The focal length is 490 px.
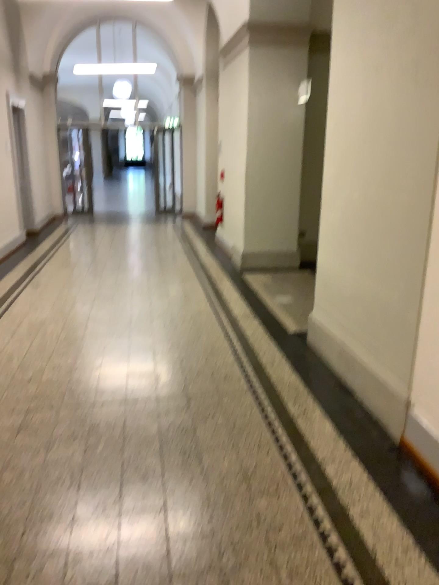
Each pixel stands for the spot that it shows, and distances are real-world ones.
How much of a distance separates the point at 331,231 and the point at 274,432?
1.56m

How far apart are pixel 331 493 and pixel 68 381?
196cm

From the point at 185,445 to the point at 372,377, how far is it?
1.20 meters

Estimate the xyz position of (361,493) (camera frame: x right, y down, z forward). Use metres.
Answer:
(0.67, 0.98, 2.30)

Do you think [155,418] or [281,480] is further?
[155,418]

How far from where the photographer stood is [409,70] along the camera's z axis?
252cm

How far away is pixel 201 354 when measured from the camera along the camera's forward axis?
12.8 ft

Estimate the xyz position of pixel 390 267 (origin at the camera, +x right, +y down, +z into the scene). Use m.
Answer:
(0.97, -0.11, 2.76)

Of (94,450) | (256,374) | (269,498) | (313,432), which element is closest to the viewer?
(269,498)

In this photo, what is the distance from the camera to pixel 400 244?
8.69ft

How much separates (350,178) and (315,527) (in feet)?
7.06

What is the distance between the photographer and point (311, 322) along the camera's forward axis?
13.4ft

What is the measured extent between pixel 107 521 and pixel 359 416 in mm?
1619

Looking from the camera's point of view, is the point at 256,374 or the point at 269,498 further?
the point at 256,374

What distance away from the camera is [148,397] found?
3203 millimetres

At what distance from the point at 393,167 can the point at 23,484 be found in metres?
2.53

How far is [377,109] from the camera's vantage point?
285 cm

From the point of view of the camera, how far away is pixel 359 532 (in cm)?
207

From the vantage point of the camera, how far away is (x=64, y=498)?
227cm

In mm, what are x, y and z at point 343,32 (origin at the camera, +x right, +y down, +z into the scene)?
(842, -1720, 3303)

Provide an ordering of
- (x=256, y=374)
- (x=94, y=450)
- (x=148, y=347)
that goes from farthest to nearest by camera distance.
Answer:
(x=148, y=347) → (x=256, y=374) → (x=94, y=450)

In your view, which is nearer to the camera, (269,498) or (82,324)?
(269,498)

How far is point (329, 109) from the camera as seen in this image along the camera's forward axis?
3512 mm
